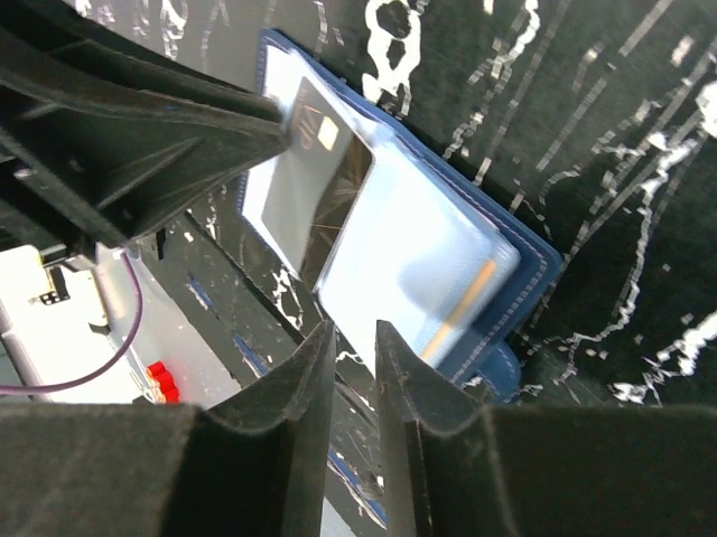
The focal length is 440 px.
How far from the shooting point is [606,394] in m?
0.14

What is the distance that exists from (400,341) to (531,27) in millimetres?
92

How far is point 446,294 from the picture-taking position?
15.2 cm

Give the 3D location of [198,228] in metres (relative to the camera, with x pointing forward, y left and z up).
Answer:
(0.331, 0.121, 0.033)

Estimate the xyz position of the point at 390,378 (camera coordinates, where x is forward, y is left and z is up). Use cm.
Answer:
(9.5, -0.7, -2.3)

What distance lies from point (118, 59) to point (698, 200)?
0.620 feet

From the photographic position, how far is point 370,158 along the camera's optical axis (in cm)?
16.0

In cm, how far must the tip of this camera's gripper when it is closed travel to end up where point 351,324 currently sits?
5.2

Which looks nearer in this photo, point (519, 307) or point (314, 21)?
point (519, 307)

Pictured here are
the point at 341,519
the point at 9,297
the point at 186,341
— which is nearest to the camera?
the point at 341,519

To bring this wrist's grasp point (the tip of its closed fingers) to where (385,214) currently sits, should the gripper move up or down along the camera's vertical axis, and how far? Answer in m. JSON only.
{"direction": "up", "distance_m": 0.041}

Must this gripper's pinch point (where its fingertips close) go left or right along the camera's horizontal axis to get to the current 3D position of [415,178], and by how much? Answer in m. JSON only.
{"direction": "right", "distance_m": 0.020}

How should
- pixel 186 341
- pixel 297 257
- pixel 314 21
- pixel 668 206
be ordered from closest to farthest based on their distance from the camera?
1. pixel 668 206
2. pixel 314 21
3. pixel 297 257
4. pixel 186 341

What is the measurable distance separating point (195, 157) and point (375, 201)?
0.08 meters

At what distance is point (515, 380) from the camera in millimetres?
151

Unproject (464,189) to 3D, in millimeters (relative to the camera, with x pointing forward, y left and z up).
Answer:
(144, -35, 27)

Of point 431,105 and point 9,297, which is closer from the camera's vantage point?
point 431,105

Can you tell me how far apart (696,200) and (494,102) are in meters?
0.06

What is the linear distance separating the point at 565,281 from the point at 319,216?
10.3 cm

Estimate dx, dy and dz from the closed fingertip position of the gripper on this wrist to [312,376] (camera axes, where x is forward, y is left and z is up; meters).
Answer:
(-0.054, 0.009, -0.003)

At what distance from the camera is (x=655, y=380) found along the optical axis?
0.13 m

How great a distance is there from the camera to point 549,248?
0.13m

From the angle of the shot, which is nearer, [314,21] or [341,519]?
[314,21]

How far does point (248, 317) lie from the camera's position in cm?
32.6

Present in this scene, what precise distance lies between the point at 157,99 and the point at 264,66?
0.201 ft

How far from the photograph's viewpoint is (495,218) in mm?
138

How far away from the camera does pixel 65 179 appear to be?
0.16 metres
